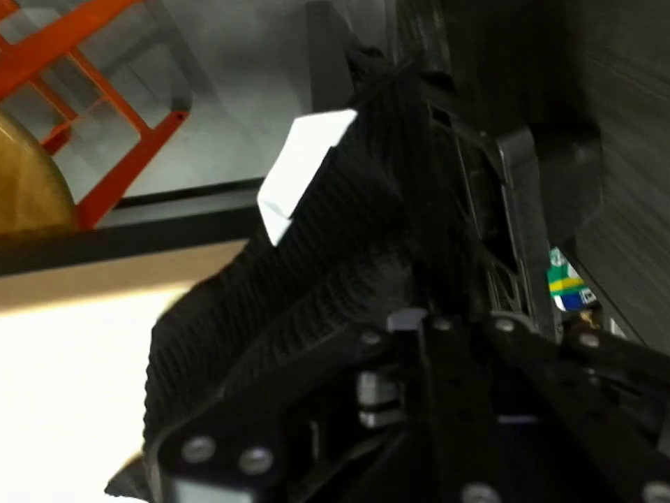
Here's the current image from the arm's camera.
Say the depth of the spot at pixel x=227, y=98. around 51.2 in
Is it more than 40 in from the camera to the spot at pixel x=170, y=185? yes
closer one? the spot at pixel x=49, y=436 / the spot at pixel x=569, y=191 the spot at pixel x=49, y=436
